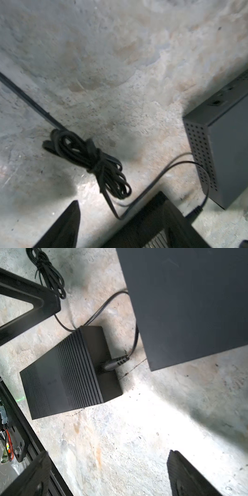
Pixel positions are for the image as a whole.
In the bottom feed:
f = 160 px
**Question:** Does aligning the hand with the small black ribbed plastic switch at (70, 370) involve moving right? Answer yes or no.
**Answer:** no

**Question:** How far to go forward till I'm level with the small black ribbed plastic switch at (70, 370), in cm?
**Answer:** Something like 7.6 centimeters.

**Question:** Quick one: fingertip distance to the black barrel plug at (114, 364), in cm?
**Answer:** Something like 6.9 centimeters.

